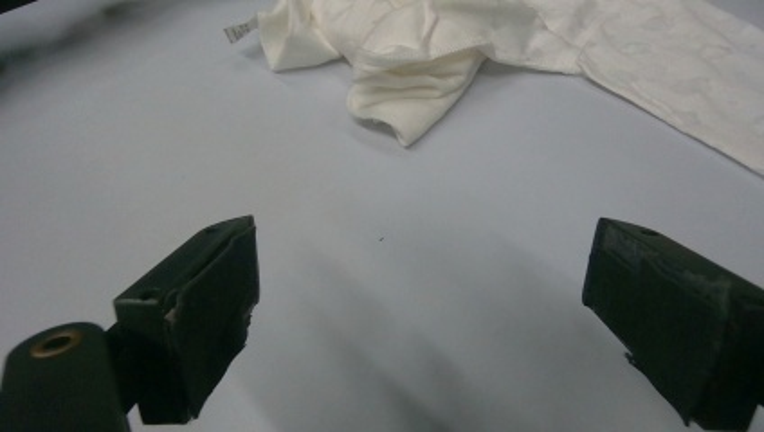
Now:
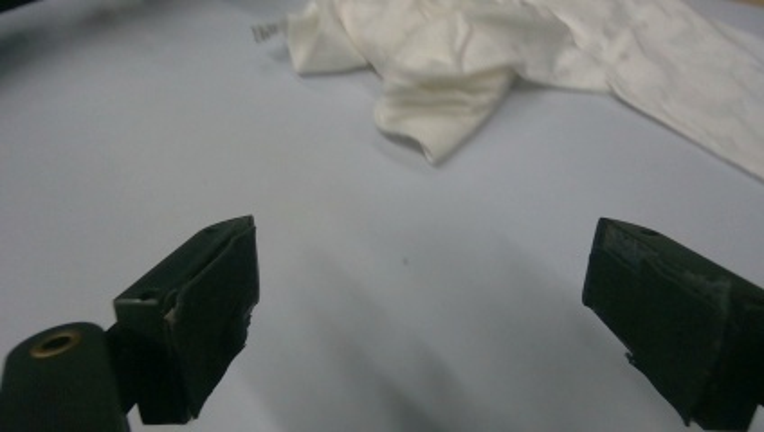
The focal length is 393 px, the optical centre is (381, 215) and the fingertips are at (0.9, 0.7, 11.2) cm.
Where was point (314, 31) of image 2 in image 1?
[285, 26]
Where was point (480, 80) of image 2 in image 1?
[448, 64]
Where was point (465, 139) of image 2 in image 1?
[437, 123]
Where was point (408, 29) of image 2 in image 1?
[376, 19]
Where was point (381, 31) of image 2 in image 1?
[351, 23]
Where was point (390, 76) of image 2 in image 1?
[359, 63]
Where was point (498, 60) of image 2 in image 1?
[464, 43]
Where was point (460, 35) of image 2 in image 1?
[426, 21]
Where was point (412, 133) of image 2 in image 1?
[384, 118]
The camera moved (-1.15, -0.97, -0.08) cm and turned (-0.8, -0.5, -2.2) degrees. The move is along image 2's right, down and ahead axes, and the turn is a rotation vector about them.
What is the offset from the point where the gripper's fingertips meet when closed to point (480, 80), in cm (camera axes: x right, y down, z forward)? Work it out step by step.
Match in image 1: (448, 64)
Lens distortion: small
Without the rotation = (448, 64) rotated by (0.8, 0.5, 2.2) degrees = (458, 60)
Disparity in x = 458 − 480 = -22 px
Pixels from centre = 458 − 381 = 77 px
Depth = (focal length × move right − pixels from centre × move ahead) / disparity = (393 × (-1.15) − 77 × (-0.08)) / (-22) = (-451.95 − (-6.16)) / (-22) = -445.79 / (-22) = 20.3 cm
Right of the camera = (x − centre x) × depth / focal length = (480 − 381) × 20.3 / 393 = 5.1 cm
Down from the camera = (y − centre y) × depth / focal length = (80 − 215) × 20.3 / 393 = -7.0 cm
Offset = (right, down, depth) − fingertips = (5.1, -7.0, 20.3) − (0.9, 0.7, 11.2) = (4.2, -7.7, 9.1) cm
Between the fingers? no
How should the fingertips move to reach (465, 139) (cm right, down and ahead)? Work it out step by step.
Match in image 1: (437, 123)
Lens distortion: small
Without the rotation = (437, 123) rotated by (0.8, 0.5, 2.2) degrees = (444, 119)
Disparity in x = 444 − 465 = -21 px
Pixels from centre = 444 − 381 = 63 px
Depth = (focal length × move right − pixels from centre × move ahead) / disparity = (393 × (-1.15) − 63 × (-0.08)) / (-21) = (-451.95 − (-5.04)) / (-21) = -446.91 / (-21) = 21.3 cm
Right of the camera = (x − centre x) × depth / focal length = (465 − 381) × 21.3 / 393 = 4.6 cm
Down from the camera = (y − centre y) × depth / focal length = (139 − 215) × 21.3 / 393 = -4.1 cm
Offset = (right, down, depth) − fingertips = (4.6, -4.1, 21.3) − (0.9, 0.7, 11.2) = (3.7, -4.8, 10.1) cm
Between the fingers? no
